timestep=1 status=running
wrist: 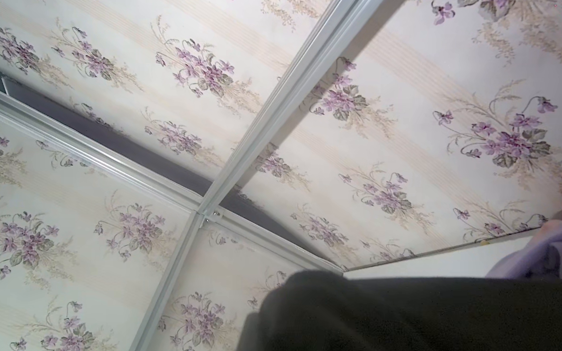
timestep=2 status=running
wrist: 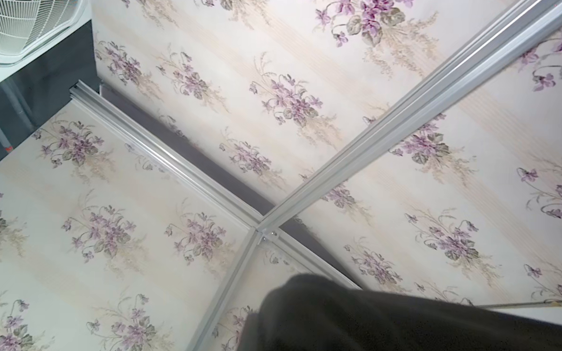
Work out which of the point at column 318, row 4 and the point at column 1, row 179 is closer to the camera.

point at column 318, row 4

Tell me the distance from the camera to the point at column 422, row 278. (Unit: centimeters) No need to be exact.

72

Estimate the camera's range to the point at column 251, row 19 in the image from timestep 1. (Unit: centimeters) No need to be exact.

39

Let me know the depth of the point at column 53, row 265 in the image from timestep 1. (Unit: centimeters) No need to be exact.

62

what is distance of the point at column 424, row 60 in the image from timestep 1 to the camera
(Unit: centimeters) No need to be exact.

36

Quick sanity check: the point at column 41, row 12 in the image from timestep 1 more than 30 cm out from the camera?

Yes

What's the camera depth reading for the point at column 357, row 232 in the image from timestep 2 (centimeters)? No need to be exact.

75

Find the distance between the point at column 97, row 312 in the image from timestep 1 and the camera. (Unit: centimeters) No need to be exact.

63

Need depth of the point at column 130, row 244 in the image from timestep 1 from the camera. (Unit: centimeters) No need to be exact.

69

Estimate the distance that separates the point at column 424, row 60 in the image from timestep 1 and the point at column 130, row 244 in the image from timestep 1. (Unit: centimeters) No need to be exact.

65

